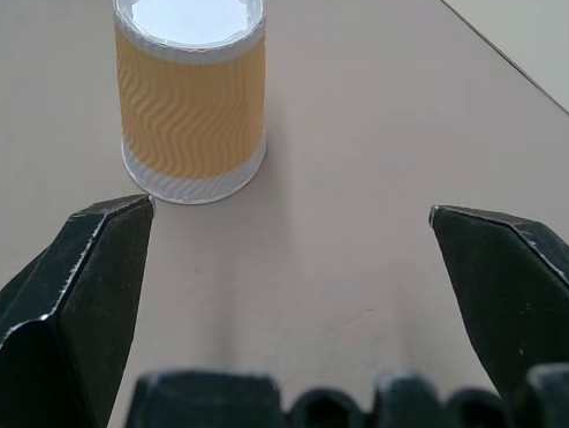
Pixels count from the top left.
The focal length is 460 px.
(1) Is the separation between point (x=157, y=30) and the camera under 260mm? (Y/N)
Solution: Y
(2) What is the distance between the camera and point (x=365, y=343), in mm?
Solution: about 204mm
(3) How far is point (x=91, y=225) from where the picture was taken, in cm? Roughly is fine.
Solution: about 7cm
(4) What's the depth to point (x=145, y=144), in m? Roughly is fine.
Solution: about 0.20m
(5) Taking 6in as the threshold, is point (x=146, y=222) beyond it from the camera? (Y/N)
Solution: N
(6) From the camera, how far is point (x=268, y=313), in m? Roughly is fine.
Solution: about 0.21m
